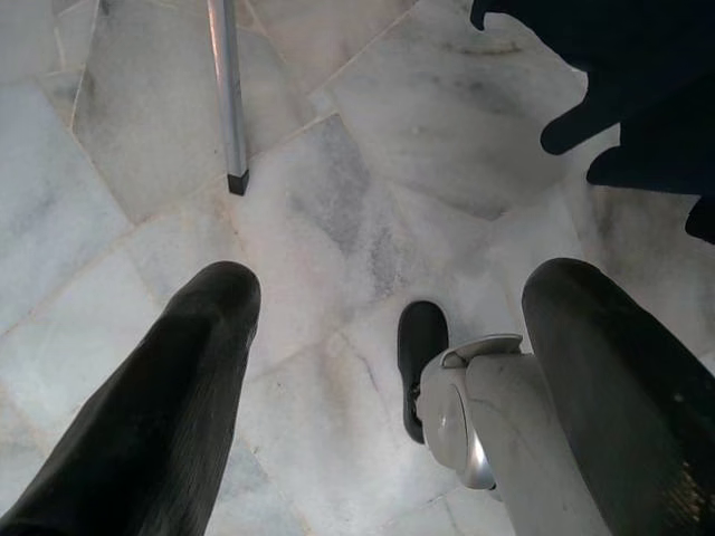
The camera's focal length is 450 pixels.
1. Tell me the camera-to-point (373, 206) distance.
623 millimeters
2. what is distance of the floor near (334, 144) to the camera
622 millimeters
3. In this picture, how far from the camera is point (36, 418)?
628 millimeters
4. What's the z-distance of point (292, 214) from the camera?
623 millimeters
